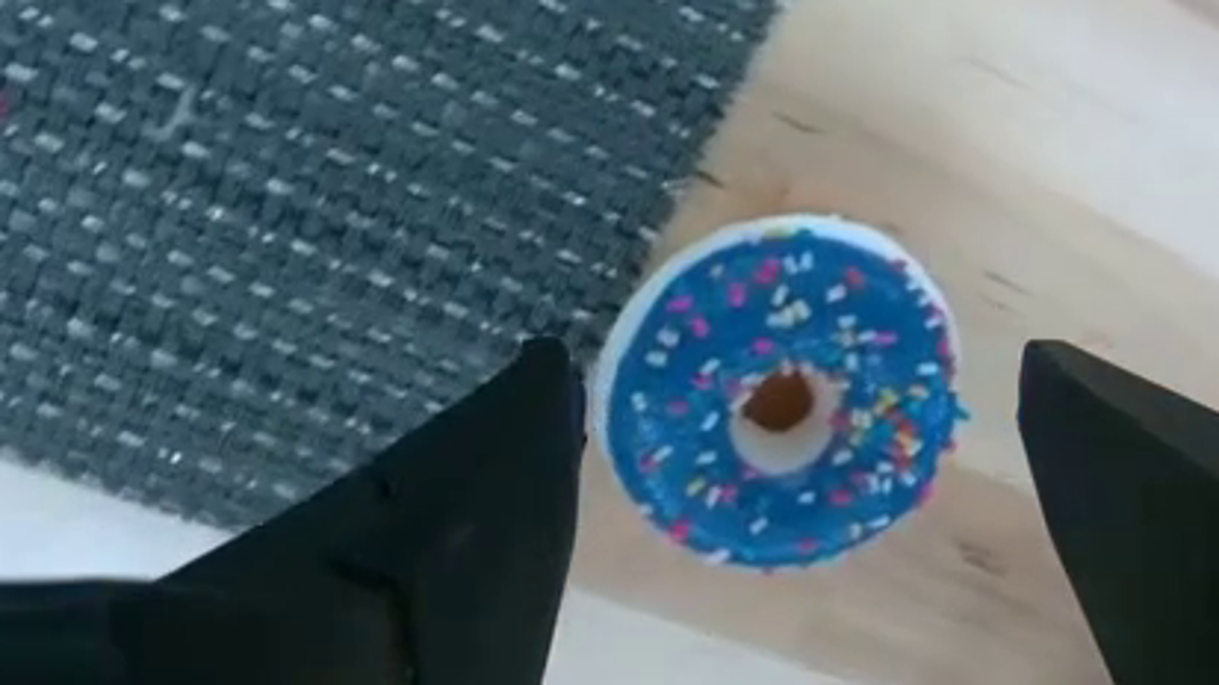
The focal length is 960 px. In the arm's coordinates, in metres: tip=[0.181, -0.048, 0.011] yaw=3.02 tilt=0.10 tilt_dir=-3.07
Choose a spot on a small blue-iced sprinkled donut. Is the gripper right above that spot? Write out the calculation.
Small blue-iced sprinkled donut: pixel (774, 373)
Where the gripper would land: (797, 336)
Error right in the image ≈ -0.001 m
Error up in the image ≈ -0.007 m
Image right, in the arm's axes = (cos(yaw), sin(yaw)) = (cos(3.02), sin(3.02)) = (-0.993, 0.121)
Image up, in the arm's axes = (-sin(yaw), cos(yaw)) = (-0.121, -0.993)
Move = error right · image right + error up · image up = -0.001 · (-0.993, 0.121) + (-0.007) · (-0.121, -0.993) = (0.002, 0.007) m
New position = tip + move = (0.181, -0.048) + (0.002, 0.007) = (0.183, -0.041) m
Distance to move = √(0.002² + 0.007²) = 0.007 m
Lined up (within 0.02 m)? 0.007 < 0.02, so yes
